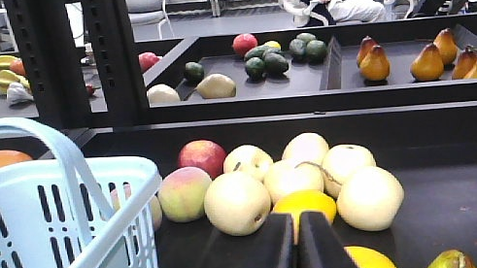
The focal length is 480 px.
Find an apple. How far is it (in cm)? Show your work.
Location: (237, 201)
Edges: (219, 228), (255, 178)
Size in pixels = sqrt((255 - 219)^2 + (228 - 178)^2) = 62 px
Physical size: about 7.8 cm
Distance = focal length * physical size / size in pixels = 480 * 7.8 / 62 = 60.4 cm
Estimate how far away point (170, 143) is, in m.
0.852
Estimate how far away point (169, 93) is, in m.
1.042
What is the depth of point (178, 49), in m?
1.442
